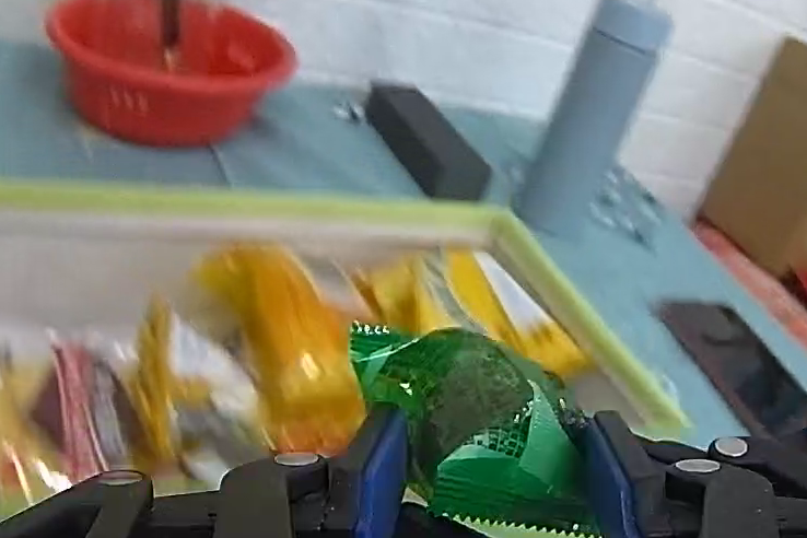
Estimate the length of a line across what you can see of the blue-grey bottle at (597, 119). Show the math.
Real span ≈ 5.9 cm
Edges: (555, 100), (627, 133)
Span in the image = √((627 − 555)² + (133 − 100)²) = 79 px
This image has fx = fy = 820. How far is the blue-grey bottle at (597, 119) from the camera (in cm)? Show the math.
Depth = focal length × real span ÷ span in the image = 820 × 5.9 ÷ 79 = 61.2 cm
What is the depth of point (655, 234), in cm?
71.7
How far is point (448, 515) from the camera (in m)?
0.14
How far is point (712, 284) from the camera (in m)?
0.67
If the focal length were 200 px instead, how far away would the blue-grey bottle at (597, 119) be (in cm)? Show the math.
Depth = focal length × real span ÷ span in the image = 200 × 5.9 ÷ 79 = 14.9 cm
